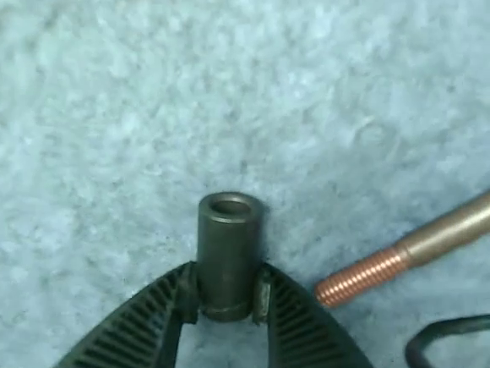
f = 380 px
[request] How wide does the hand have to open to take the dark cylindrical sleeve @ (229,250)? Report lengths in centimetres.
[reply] 1.9 centimetres
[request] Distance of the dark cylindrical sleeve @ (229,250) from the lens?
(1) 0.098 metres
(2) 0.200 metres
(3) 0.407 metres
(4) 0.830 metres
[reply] 1
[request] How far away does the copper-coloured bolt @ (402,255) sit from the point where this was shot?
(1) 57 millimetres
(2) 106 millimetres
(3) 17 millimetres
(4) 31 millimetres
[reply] 2
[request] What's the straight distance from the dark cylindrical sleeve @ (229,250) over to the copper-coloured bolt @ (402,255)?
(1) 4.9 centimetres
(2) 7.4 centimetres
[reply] 1
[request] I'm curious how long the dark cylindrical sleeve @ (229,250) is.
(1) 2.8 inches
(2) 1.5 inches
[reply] 2
